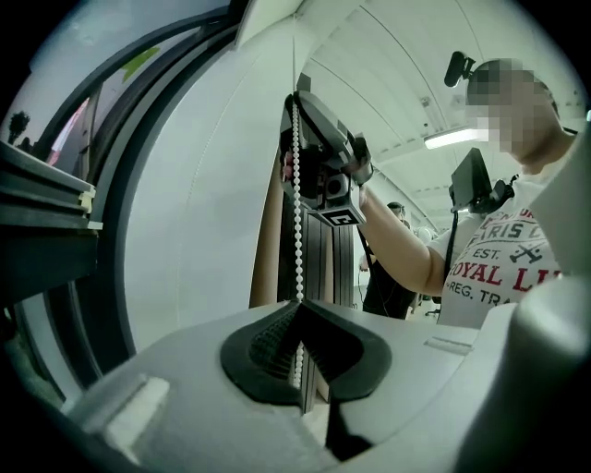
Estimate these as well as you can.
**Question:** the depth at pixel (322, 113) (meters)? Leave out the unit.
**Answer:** 0.124

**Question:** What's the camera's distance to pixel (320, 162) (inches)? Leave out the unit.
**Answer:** 7.2

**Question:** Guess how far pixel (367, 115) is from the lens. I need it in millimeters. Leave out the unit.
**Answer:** 1411

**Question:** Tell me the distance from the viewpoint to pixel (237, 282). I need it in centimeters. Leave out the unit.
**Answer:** 24.4

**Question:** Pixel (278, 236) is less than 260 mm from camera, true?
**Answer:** No.

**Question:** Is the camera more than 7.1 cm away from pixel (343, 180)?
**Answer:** Yes.

